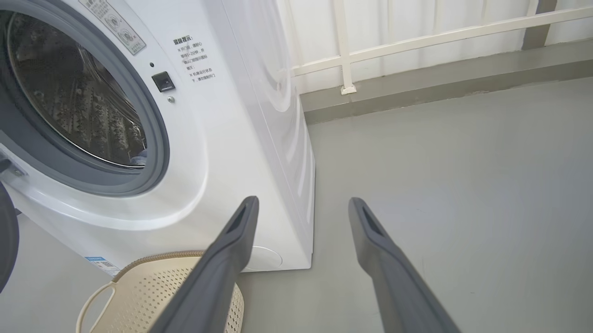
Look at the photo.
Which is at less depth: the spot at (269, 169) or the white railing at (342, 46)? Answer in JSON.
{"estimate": "spot at (269, 169)"}

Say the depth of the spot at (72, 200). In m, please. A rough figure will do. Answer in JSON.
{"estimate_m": 0.44}

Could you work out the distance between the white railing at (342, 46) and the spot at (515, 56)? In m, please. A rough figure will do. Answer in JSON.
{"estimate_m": 0.75}

